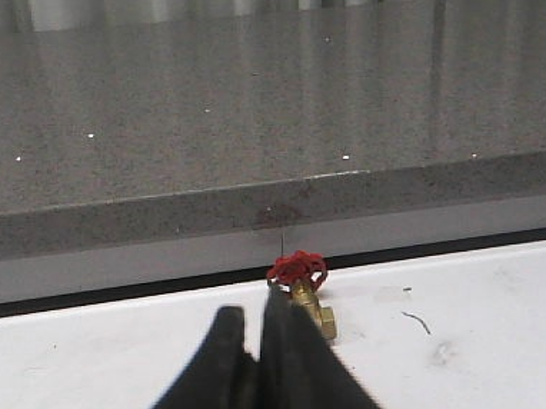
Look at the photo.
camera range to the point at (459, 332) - 55 cm
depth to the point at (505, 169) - 61 cm
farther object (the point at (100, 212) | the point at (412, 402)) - the point at (100, 212)
